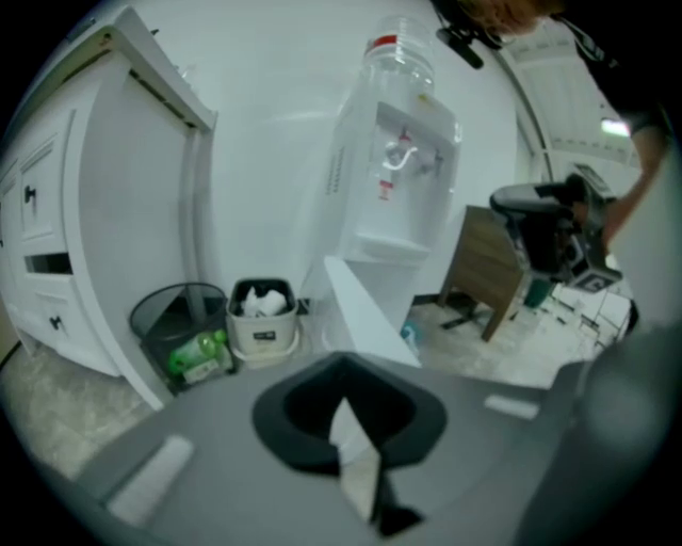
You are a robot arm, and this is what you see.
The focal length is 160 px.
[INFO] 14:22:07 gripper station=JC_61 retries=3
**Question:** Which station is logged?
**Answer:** JC_61

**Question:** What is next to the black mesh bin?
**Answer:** A light-coloured bin with white crumpled material in it is next to the black mesh bin.

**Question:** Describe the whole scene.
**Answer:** A white water dispenser with a clear bottle on top stands against a white wall, with a white cabinet to the left and two waste bins on the floor between them. On the right, a person in dark clothing holds a black device near a brown wooden piece of furniture. Part of a grey gripper fills the bottom of the view.

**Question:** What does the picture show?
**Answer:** A wide-angle view from a gripper shows a white room with a water dispenser, a white cabinet, two bins and a person at the upper right.

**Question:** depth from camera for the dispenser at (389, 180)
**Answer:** 335 mm

